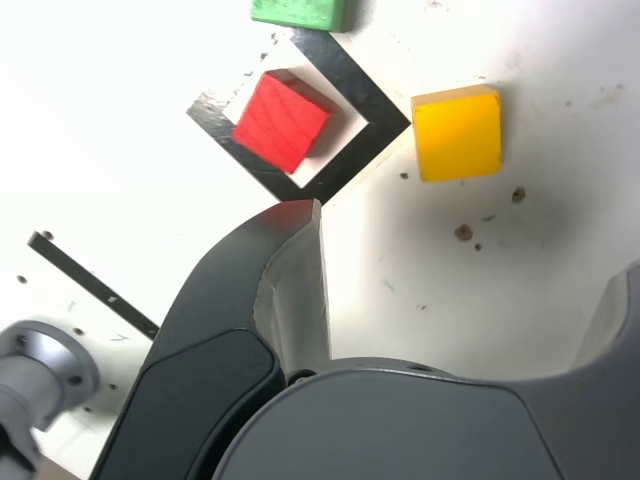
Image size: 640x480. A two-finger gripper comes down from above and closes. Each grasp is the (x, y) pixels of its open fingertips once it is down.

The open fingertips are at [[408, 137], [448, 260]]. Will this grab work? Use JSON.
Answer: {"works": false, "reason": "finger_hits_object"}

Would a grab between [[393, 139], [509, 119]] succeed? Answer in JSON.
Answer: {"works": true}

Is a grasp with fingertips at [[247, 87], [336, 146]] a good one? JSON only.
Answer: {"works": true}

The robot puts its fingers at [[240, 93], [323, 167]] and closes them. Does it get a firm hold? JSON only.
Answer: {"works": true}

